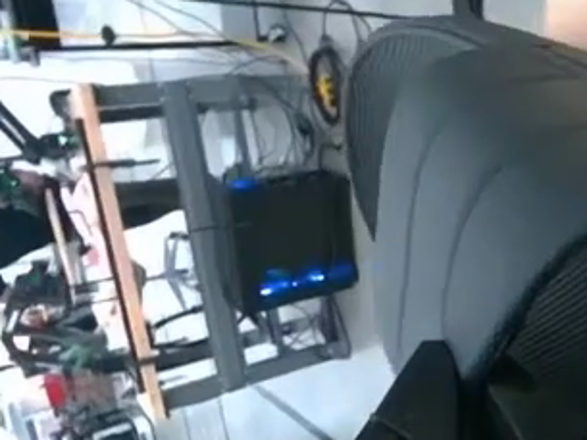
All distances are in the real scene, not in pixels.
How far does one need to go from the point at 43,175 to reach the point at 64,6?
62.8 cm

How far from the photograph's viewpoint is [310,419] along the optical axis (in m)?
3.27

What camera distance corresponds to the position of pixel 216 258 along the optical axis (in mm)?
2413

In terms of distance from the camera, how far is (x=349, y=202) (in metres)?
2.45

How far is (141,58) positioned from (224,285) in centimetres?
97.3

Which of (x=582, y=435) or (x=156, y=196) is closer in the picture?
(x=582, y=435)

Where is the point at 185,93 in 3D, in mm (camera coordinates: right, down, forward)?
(-379, -464, 2469)

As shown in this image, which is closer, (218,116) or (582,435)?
(582,435)

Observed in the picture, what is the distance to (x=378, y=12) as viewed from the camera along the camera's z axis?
1.99 meters

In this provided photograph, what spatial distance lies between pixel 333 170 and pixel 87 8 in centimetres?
111.4

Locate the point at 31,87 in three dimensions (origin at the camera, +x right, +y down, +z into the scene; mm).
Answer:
(-994, -509, 2720)

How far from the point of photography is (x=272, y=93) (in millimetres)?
2597

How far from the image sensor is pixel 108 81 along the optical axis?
269.9 centimetres

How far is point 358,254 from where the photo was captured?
247.4 cm

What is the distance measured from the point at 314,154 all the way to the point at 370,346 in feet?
2.65

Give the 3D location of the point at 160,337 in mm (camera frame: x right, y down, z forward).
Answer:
(-591, 544, 2993)

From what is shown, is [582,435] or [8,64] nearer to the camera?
[582,435]

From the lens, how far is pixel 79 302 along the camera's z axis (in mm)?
2574

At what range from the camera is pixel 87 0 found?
2647 mm

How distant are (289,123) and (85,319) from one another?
43.77 inches

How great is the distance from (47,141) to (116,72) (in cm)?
37.9
